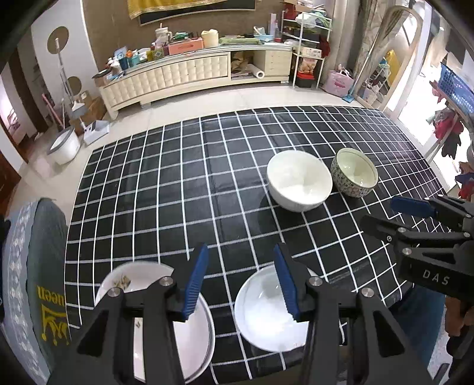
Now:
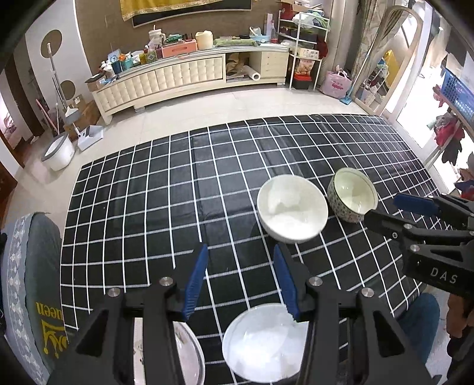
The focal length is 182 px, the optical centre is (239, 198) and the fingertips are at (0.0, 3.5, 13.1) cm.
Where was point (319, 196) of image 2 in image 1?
[323, 169]
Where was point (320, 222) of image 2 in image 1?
[326, 191]
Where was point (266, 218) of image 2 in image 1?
[275, 187]
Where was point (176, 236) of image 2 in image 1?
[188, 208]
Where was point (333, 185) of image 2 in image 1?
[336, 161]
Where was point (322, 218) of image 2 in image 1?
[327, 189]
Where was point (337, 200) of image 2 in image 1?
[340, 174]
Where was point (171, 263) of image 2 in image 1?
[182, 233]
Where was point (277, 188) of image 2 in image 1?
[285, 162]
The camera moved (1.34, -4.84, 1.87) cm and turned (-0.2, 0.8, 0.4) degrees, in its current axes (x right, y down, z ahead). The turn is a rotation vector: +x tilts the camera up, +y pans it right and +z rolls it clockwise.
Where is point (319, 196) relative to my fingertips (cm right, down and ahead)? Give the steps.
In image 1: (323, 169)
Lens distortion: too large to triangulate
Estimated depth ≈ 27.1 cm
Right of the camera ≈ 12.7 cm
Down from the camera ≈ -0.3 cm
Offset = (right, down, depth) − fingertips = (12.7, -0.3, 27.1) − (0.0, 3.5, 13.1) = (12.7, -3.8, 14.0) cm
Between the fingers? no
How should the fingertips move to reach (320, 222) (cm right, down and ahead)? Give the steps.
In image 1: (326, 191)
Lens distortion: too large to triangulate
Estimated depth ≈ 25.1 cm
Right of the camera ≈ 12.1 cm
Down from the camera ≈ 3.6 cm
Offset = (right, down, depth) − fingertips = (12.1, 3.6, 25.1) − (0.0, 3.5, 13.1) = (12.1, 0.1, 12.0) cm
Between the fingers? no
